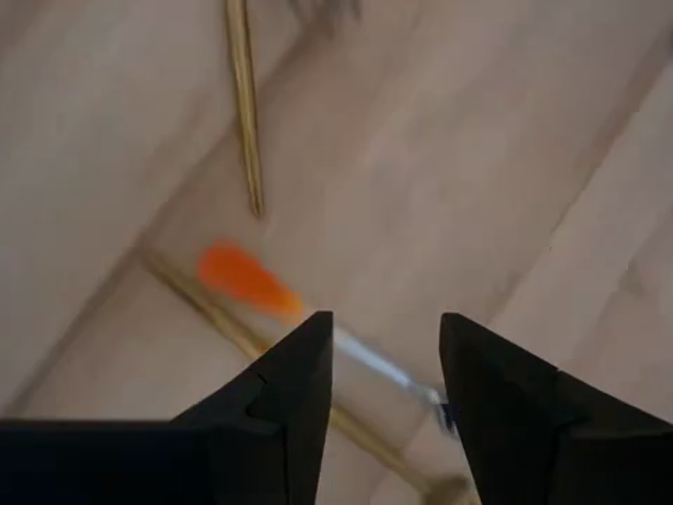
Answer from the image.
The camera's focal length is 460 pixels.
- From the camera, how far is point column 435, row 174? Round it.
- Roughly 8 in from the viewpoint.
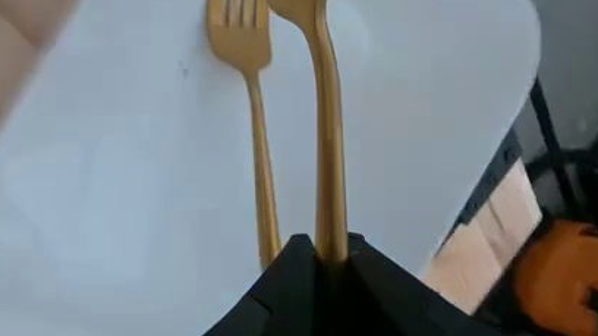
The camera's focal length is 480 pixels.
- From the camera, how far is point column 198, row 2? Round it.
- Roughly 7 in from the viewpoint.
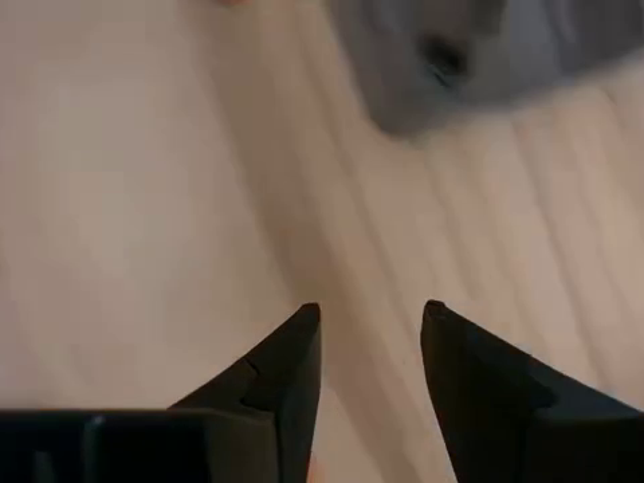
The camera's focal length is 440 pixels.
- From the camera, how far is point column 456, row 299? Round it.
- Roughly 9 in from the viewpoint.
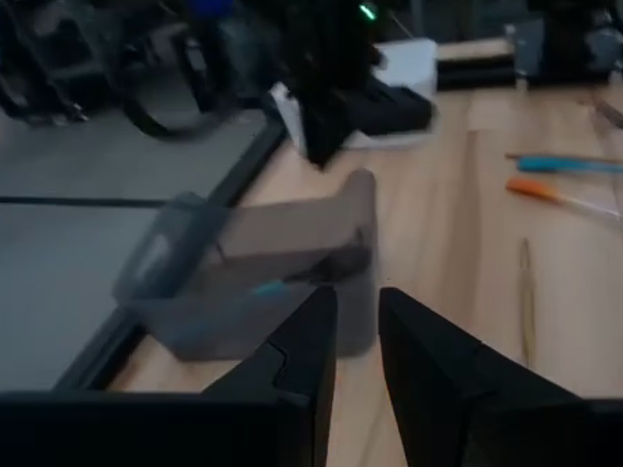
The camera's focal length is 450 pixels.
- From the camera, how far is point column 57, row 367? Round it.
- Roughly 62 in from the viewpoint.
